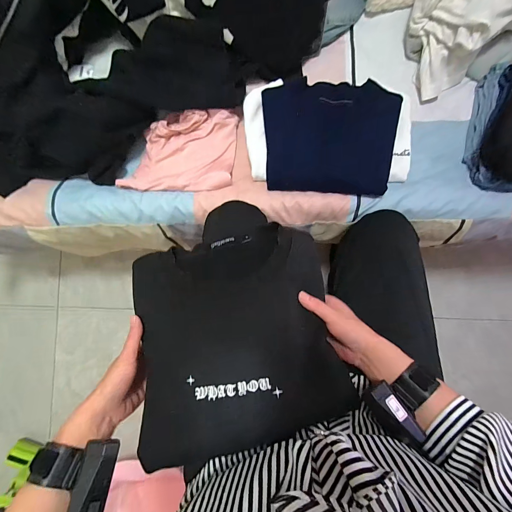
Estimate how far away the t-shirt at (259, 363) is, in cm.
35.5
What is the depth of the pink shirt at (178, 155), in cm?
56.7
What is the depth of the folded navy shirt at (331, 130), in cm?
52.9
